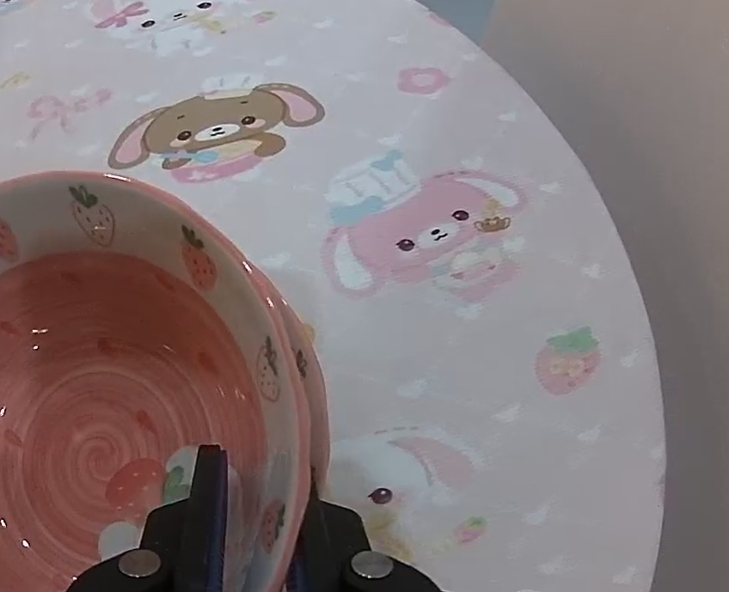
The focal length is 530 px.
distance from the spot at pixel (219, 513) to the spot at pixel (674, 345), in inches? Best guess: 15.3 inches.
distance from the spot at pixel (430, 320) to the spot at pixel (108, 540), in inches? Best guess: 5.5 inches.
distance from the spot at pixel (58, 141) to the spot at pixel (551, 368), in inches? Best guess: 9.7 inches.
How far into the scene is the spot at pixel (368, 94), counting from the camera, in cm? It's roughly 24.4 centimeters from the lens.
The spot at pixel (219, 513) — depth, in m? About 0.088 meters from the camera.
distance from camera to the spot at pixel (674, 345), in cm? Looks like 36.3 centimeters.
